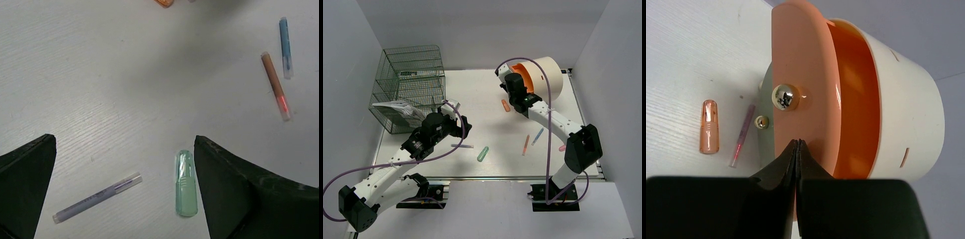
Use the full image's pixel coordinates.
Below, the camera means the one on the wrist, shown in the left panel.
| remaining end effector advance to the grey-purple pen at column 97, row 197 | 4 centimetres. |
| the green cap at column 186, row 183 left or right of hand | Right. |
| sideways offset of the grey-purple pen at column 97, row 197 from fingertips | 4 centimetres left. |
